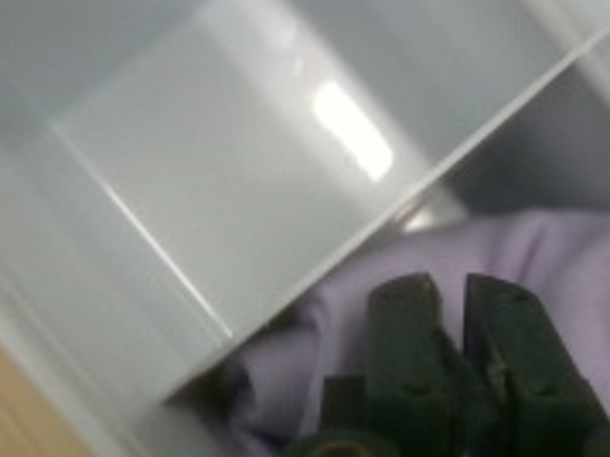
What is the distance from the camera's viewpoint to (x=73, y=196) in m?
0.152

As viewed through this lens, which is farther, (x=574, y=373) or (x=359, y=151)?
(x=359, y=151)

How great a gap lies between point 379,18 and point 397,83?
0.045 ft

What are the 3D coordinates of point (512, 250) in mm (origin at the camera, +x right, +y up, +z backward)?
(29, -3, -100)

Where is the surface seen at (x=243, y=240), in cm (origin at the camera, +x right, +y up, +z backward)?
(-1.2, -0.3, -15.6)

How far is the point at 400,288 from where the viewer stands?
0.096 metres

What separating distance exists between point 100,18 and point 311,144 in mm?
47

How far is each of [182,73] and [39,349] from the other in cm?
9.3

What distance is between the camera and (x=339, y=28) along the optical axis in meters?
0.161

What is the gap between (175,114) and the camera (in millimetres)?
159

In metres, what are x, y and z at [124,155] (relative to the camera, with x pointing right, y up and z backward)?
(-0.036, 0.015, -0.157)

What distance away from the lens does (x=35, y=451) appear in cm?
15.3

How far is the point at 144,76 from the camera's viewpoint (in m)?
0.159

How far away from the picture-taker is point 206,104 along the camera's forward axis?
0.522ft

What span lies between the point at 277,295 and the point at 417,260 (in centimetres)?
5.9

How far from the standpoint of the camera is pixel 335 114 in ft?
0.523

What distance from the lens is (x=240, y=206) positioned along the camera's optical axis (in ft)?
0.514

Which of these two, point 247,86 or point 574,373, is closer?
point 574,373

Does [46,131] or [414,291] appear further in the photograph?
[46,131]

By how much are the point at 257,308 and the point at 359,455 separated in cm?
8.8

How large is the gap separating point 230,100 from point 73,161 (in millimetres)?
34
